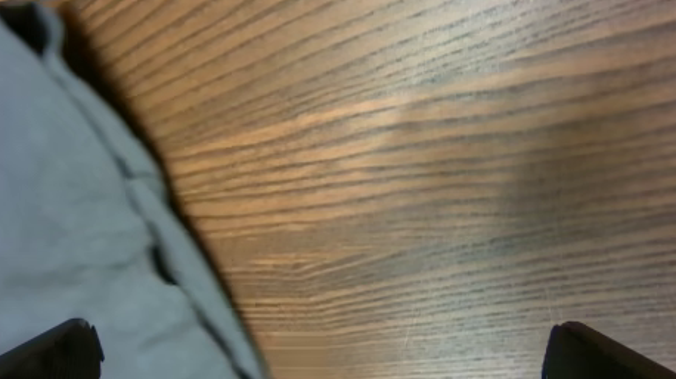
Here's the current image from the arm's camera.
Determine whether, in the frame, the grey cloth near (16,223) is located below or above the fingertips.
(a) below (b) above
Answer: b
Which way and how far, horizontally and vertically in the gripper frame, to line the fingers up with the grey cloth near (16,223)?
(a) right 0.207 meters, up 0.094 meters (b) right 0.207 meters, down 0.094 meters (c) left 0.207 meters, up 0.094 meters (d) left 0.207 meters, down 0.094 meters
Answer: d
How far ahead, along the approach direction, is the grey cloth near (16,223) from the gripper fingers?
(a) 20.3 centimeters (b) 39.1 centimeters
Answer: a
